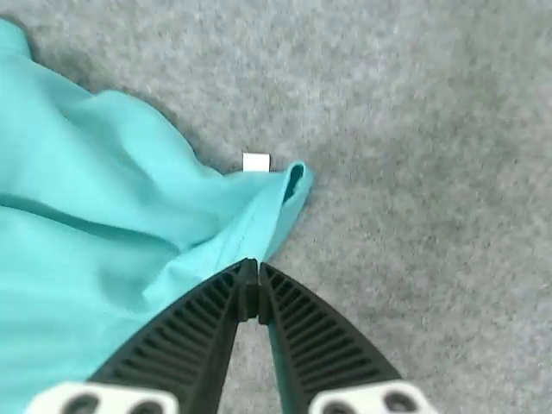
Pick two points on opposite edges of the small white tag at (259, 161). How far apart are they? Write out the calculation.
Real span ≈ 1.5 cm
Opposite edges: (242, 161), (270, 162)
Span in pixels = sqrt((270 - 242)^2 + (162 - 161)^2) = 28 px
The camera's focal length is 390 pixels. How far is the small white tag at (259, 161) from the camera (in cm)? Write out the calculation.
Distance from the camera = focal length * real span / span in pixels = 390 * 1.5 / 28 = 20.9 cm
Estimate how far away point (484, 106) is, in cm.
21.0
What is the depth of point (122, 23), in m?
0.19
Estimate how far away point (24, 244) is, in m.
0.17
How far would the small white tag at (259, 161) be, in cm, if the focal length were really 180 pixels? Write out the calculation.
Distance from the camera = focal length * real span / span in pixels = 180 * 1.5 / 28 = 9.6 cm
